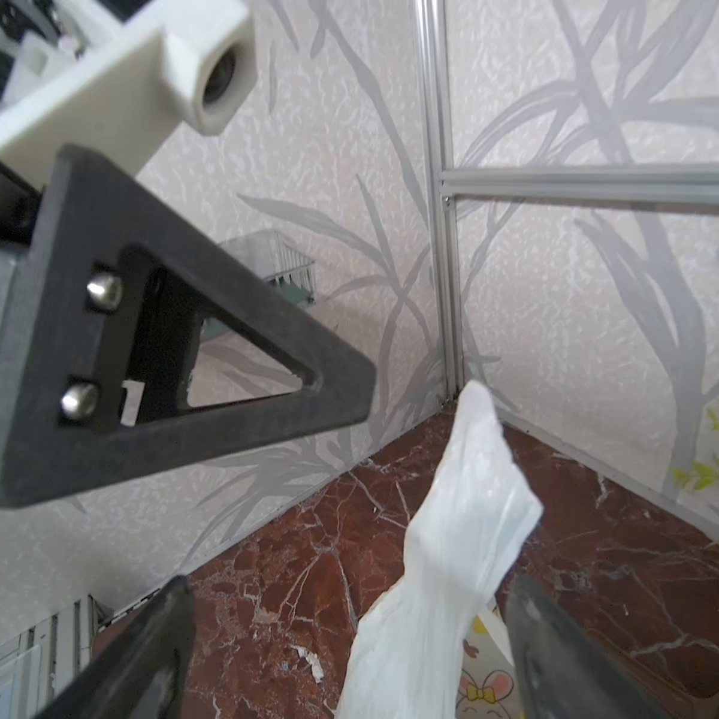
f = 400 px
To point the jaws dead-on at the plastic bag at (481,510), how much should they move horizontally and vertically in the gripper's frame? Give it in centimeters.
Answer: Right 4.8 cm, down 2.2 cm
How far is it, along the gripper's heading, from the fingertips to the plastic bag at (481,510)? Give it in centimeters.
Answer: Around 4.6 cm
